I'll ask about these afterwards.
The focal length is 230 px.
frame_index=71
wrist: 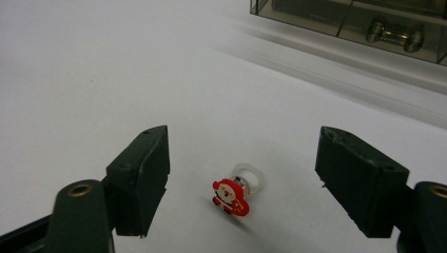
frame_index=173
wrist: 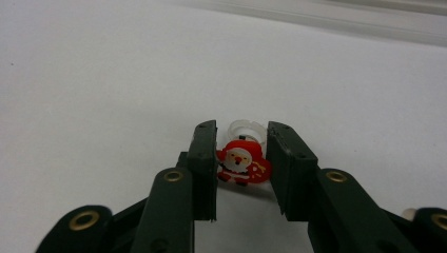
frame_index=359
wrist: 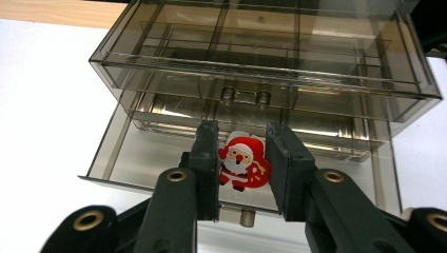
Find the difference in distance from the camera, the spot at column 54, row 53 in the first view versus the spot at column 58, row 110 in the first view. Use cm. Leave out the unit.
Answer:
4.5
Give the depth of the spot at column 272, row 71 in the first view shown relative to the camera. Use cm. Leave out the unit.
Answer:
21.1
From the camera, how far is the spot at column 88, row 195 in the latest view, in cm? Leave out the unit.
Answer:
22.1
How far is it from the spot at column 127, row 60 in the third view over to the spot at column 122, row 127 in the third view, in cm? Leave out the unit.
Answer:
6.5
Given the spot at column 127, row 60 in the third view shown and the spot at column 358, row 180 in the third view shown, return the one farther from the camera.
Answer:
spot at column 358, row 180 in the third view shown
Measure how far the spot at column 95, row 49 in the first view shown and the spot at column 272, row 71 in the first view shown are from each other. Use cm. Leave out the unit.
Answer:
18.2
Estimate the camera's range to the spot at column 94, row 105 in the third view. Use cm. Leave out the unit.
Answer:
27.7
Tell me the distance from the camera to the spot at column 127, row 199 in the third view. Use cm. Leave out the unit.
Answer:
21.7
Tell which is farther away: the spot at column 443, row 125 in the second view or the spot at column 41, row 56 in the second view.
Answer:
spot at column 41, row 56 in the second view
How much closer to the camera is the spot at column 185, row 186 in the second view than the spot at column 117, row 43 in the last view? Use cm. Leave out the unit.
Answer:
11.8
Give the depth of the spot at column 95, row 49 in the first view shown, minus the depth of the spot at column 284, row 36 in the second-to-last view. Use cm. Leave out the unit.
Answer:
7.1
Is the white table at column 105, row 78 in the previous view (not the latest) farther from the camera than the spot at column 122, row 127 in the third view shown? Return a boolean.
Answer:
False
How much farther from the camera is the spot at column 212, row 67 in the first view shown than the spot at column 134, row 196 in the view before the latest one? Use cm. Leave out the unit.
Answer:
11.2
